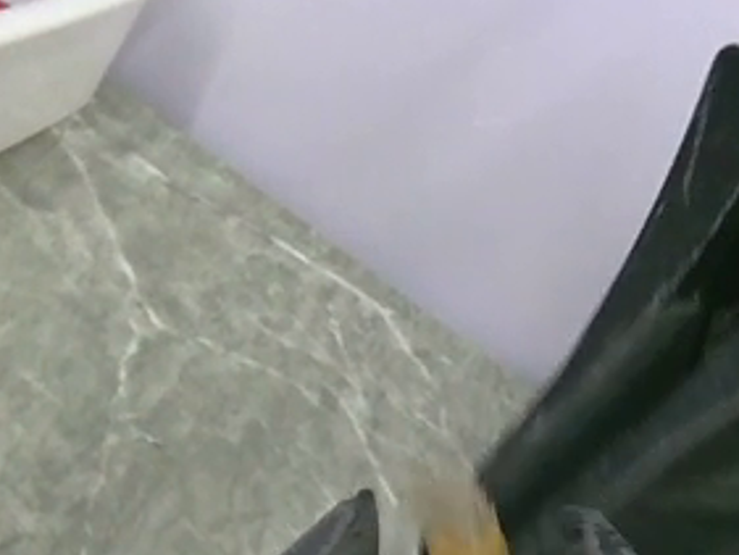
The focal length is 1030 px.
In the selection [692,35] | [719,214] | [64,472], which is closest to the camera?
[719,214]

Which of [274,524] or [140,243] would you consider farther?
[140,243]

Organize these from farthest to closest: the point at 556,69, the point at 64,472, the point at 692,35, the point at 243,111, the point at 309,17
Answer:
the point at 243,111 > the point at 309,17 > the point at 556,69 > the point at 692,35 > the point at 64,472

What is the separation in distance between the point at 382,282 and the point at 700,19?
295 mm

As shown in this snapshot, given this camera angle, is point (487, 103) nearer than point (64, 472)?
No

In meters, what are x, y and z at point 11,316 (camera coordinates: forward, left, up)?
(0.601, 0.196, -0.024)

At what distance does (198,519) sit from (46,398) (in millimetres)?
103

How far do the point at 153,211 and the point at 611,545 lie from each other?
0.633 metres

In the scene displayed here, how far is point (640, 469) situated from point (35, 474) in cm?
43.0

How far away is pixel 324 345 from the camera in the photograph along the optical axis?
2.325 feet

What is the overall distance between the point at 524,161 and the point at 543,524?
0.598 metres

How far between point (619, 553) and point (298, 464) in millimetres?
519

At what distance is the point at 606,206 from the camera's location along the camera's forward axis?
0.743 metres

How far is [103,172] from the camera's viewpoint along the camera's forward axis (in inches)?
28.59

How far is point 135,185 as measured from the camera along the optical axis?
2.402ft

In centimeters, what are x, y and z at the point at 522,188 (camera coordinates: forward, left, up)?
(76.0, -11.2, 6.5)

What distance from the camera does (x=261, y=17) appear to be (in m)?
0.776

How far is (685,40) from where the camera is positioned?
2.214 feet

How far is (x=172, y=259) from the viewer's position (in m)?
0.698

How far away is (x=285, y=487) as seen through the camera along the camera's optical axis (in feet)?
1.982

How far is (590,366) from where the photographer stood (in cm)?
18.7

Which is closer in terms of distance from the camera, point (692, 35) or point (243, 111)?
point (692, 35)

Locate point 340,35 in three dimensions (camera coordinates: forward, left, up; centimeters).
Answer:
(76.0, 1.8, 16.8)
